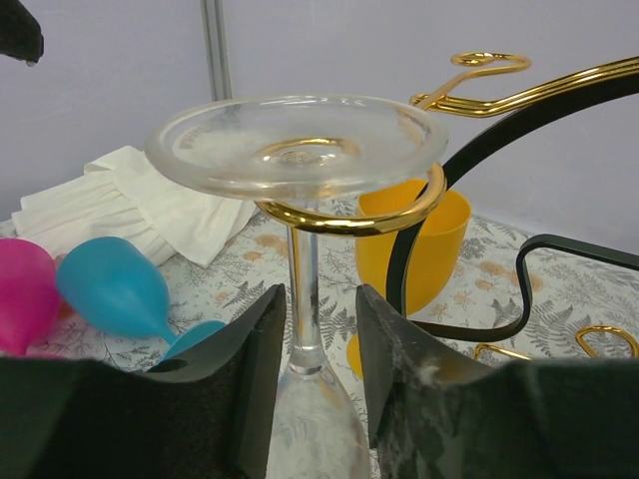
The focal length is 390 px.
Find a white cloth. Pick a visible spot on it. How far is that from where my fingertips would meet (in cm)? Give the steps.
Where the fingertips would meet: at (321, 292), depth ≈ 14.9 cm
White cloth: at (121, 199), depth ≈ 51.6 cm
Ahead = object depth − fingertip depth = 51.6 − 14.9 = 36.7 cm
Right of the fingertips ≈ -26.7 cm
Down from the fingertips ≈ -7.8 cm
Straight-line distance = √(ahead² + right² + down²) = √(36.7² + (-26.7)² + (-7.8)²) = 46.1 cm
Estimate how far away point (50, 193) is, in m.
0.56
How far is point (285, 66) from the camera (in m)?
0.71
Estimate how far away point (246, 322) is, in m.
0.10
